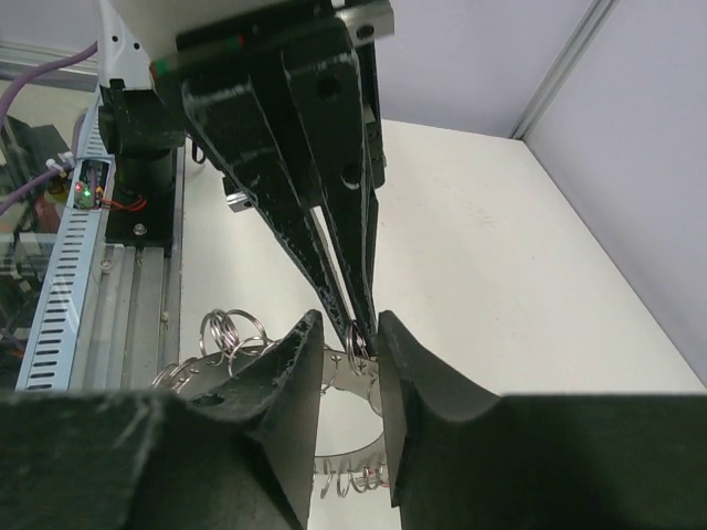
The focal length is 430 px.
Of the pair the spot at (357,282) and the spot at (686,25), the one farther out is the spot at (686,25).
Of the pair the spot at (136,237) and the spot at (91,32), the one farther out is the spot at (91,32).
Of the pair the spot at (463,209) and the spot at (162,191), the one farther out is the spot at (463,209).
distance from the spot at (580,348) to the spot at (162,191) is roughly fifty-eight centimetres
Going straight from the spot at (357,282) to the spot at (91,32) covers seventy-five centimetres.
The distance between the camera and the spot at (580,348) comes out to fifty-eight centimetres.
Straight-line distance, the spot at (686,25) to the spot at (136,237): eighty-six centimetres.
